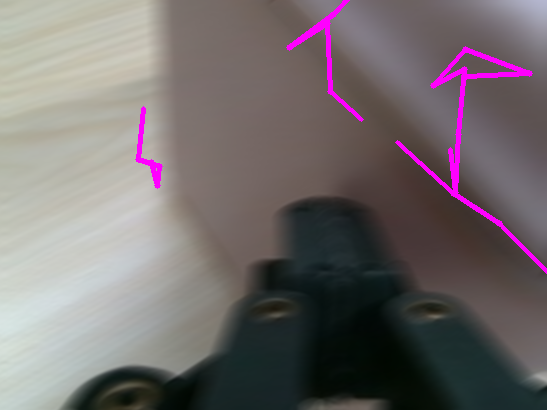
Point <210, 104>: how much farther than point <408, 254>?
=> 2.1 inches
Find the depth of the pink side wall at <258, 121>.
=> 4.9 inches
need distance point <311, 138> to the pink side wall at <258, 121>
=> 1.0 inches
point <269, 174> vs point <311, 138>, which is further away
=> point <269, 174>
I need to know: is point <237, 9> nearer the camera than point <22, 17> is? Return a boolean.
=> true
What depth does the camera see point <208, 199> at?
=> 7.2 inches
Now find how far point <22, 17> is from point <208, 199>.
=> 6.8 inches
